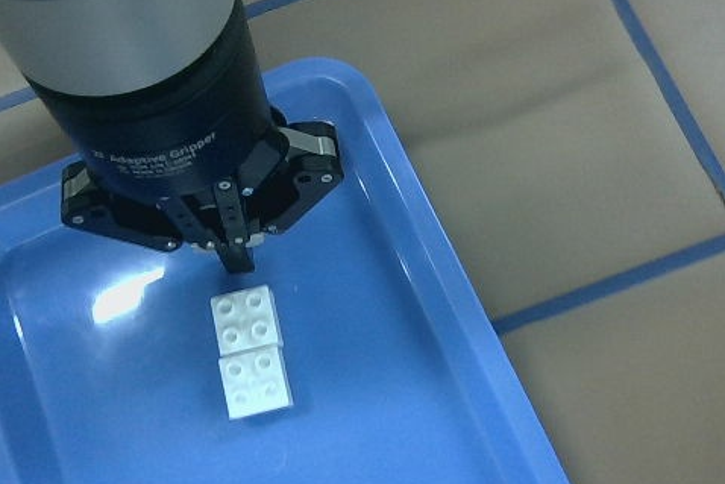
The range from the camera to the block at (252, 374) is 14.7 inches.
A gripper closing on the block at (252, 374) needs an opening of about 1.3 inches.
